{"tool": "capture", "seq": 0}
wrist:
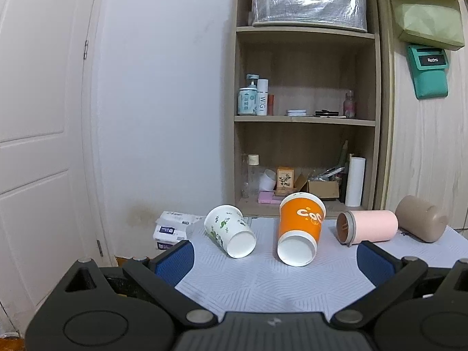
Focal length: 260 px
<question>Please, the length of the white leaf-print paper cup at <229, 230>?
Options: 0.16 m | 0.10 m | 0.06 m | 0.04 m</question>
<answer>0.10 m</answer>
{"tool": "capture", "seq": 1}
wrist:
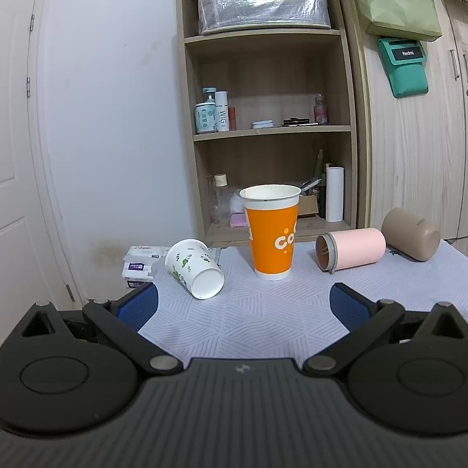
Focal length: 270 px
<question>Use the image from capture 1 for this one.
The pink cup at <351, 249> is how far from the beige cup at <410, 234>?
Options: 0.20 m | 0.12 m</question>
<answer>0.12 m</answer>
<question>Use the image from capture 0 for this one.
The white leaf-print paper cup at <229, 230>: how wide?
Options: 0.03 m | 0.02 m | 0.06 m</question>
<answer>0.06 m</answer>
